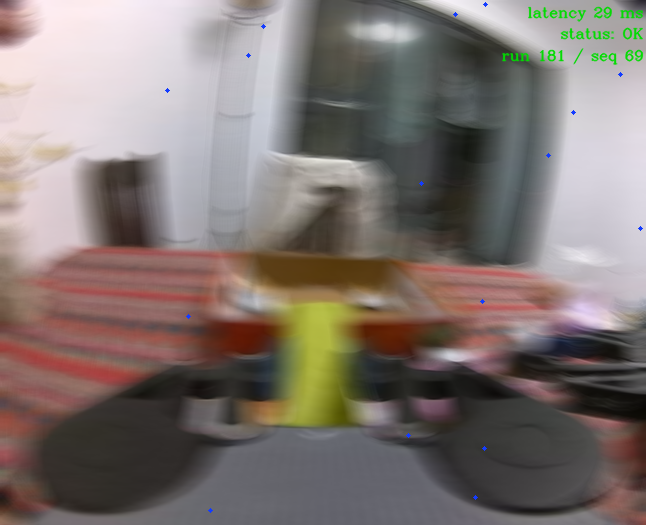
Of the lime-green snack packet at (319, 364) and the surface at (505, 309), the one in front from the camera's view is the lime-green snack packet at (319, 364).
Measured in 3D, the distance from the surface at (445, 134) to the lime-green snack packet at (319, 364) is 2.3m.
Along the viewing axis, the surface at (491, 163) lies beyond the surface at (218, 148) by 0.4m.
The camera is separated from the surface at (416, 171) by 2.5m.
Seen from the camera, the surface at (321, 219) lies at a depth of 1.4m.
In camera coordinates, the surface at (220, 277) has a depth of 0.6m.
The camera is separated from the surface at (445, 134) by 2.0m.
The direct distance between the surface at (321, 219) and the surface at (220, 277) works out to 0.9m.
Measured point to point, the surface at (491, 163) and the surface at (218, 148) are 2.1m apart.
